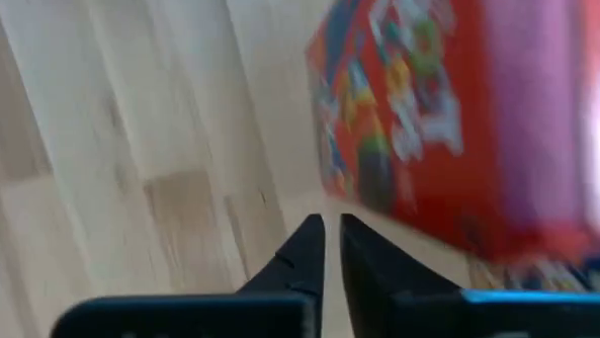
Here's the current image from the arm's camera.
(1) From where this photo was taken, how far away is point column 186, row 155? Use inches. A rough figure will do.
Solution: 8 inches
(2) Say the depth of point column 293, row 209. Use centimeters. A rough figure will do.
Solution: 17 centimeters
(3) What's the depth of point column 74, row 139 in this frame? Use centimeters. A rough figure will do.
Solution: 19 centimeters
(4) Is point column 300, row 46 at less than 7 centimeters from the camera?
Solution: nope
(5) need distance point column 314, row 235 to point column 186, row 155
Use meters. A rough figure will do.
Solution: 0.14 meters
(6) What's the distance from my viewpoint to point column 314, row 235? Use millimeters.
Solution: 87 millimeters
